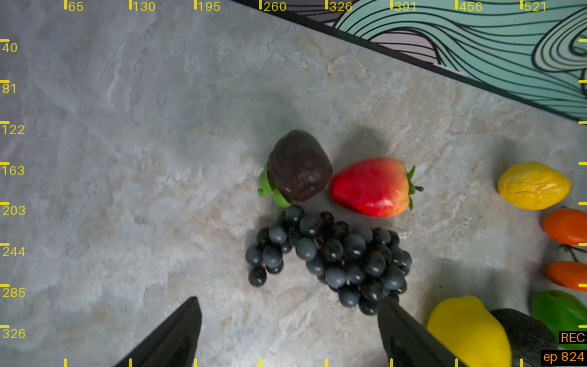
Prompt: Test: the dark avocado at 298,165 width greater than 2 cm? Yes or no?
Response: yes

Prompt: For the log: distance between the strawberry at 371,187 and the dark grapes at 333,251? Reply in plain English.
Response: The distance is about 6.7 cm.

